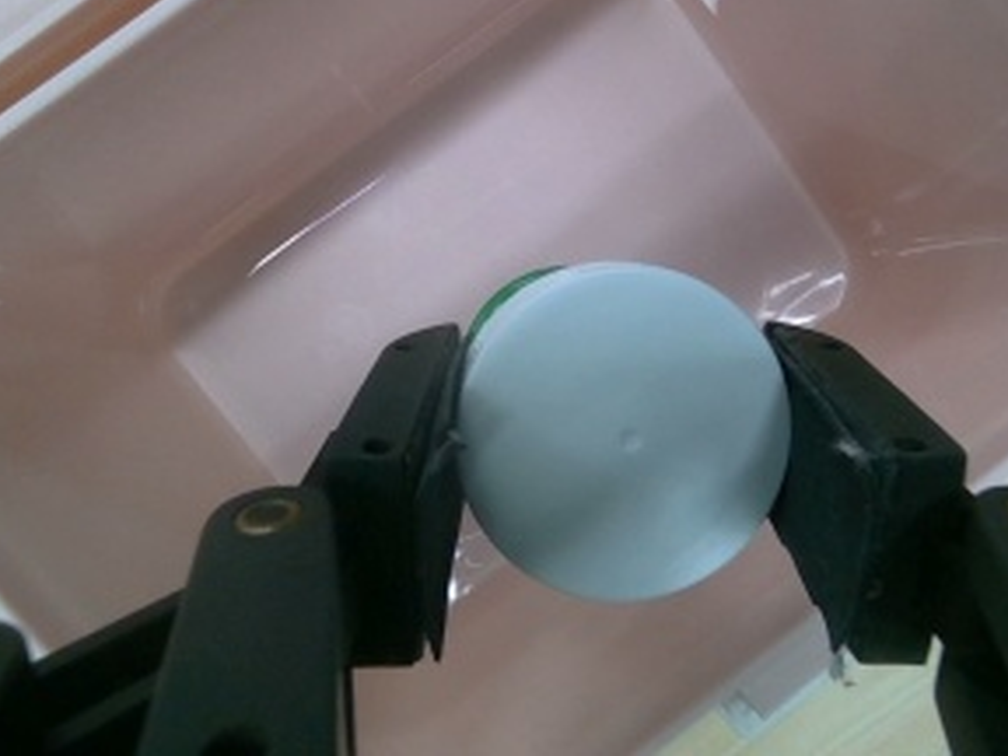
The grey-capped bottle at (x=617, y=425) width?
1.6 inches
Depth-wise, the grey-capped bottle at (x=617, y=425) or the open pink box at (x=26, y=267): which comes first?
The grey-capped bottle
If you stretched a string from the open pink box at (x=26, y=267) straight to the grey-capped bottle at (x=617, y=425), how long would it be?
6.0 inches
